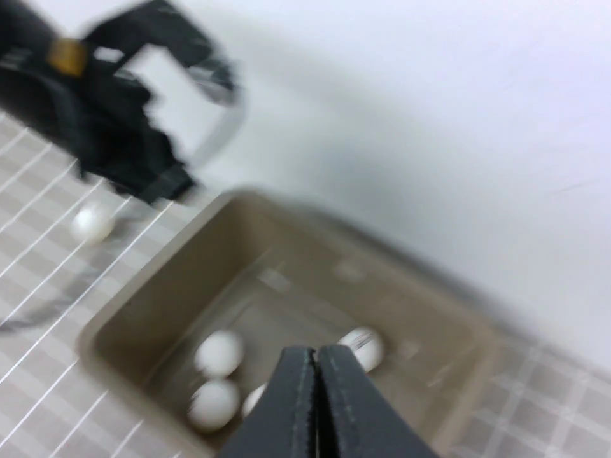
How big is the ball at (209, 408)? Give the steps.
Physical size ≈ 5.2 cm
Endpoints: (193, 425), (234, 384)
Apparent size = sqrt((234 - 193)^2 + (425 - 384)^2) = 58 px
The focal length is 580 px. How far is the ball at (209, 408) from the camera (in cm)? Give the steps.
Depth = focal length * physical size / apparent size = 580 * 5.2 / 58 = 52.0 cm
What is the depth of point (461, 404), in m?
0.456
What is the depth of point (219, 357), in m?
0.561
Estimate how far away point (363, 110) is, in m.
0.475
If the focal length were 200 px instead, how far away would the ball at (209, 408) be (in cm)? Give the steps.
Depth = focal length * physical size / apparent size = 200 * 5.2 / 58 = 17.9 cm
